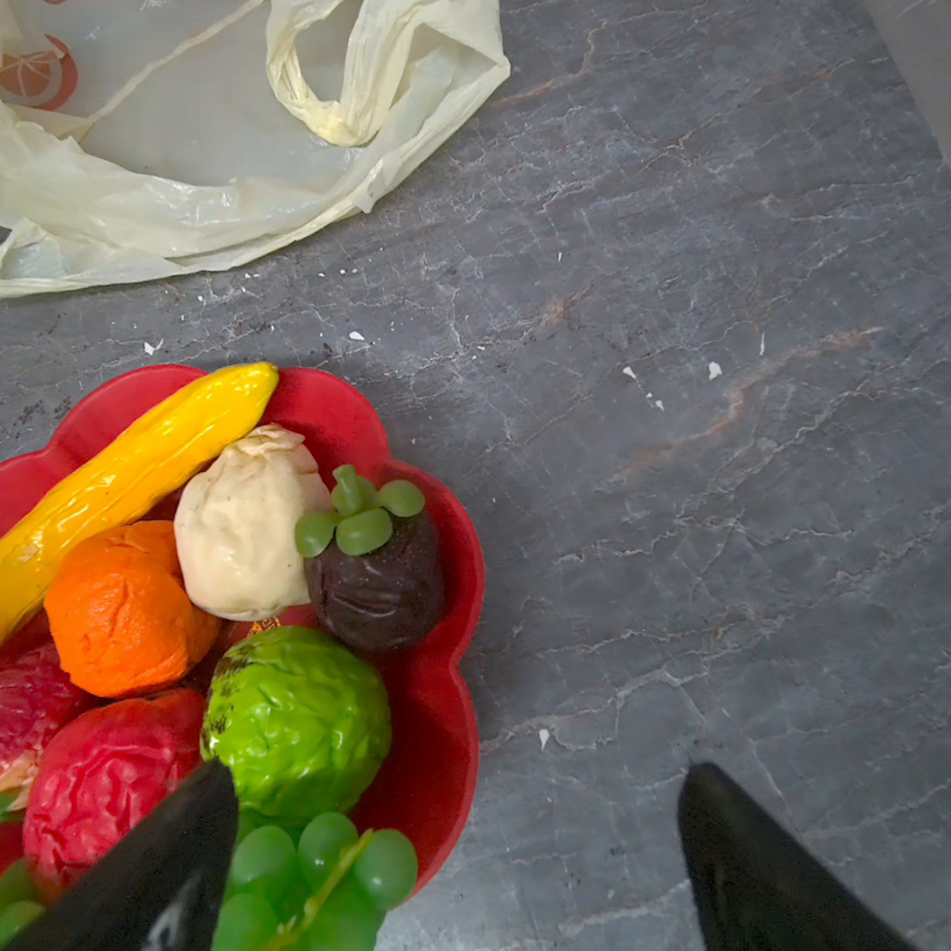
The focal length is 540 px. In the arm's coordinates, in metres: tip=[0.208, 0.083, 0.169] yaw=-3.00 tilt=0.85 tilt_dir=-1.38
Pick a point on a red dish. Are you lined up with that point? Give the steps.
Red dish: at (432, 747)
Where the gripper would land if lowered straight down: (471, 745)
Gap right in the image ≈ -0.015 m
Gap up in the image ≈ -0.002 m
Image right, in the arm's axes = (cos(yaw), sin(yaw)) = (cos(-3.00), sin(-3.00)) = (-0.990, -0.141)
Image up, in the arm's axes = (-sin(yaw), cos(yaw)) = (0.141, -0.990)
Move = gap right × image right + gap up × image up = -0.015 × (-0.990, -0.141) + (-0.002) × (0.141, -0.990) = (0.015, 0.004) m
Target = tip + move = (0.208, 0.083) + (0.015, 0.004) = (0.223, 0.087) m
Distance to move = √(0.015² + 0.004²) = 0.016 m
Lined up (within 0.02 m)? 0.016 < 0.02, so yes
